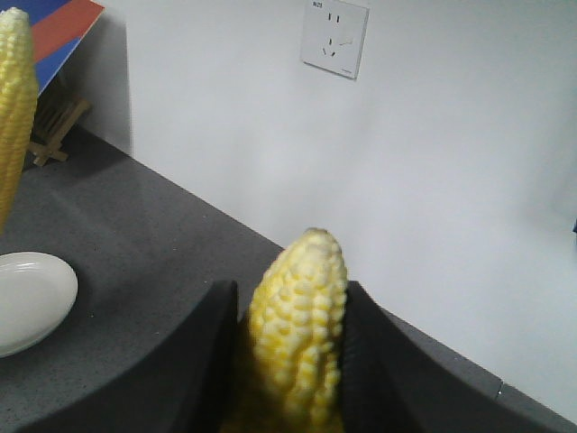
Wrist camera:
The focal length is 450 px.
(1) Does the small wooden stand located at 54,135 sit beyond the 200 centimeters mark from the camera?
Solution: no
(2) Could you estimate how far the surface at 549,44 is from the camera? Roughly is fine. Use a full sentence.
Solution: The surface at 549,44 is at a depth of 44 centimeters.
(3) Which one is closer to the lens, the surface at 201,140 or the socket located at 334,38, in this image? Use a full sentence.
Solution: Between the socket located at 334,38 and the surface at 201,140, the nearer to the camera turns out to be the socket located at 334,38.
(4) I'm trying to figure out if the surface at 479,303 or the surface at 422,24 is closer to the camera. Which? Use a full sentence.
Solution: Of the surface at 479,303 and the surface at 422,24, nearest the camera position is the surface at 422,24.
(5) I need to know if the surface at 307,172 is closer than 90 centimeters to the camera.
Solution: yes
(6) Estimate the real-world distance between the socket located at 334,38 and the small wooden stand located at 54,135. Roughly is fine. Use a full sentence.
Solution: Between the socket located at 334,38 and the small wooden stand located at 54,135, the distance is 68 centimeters.
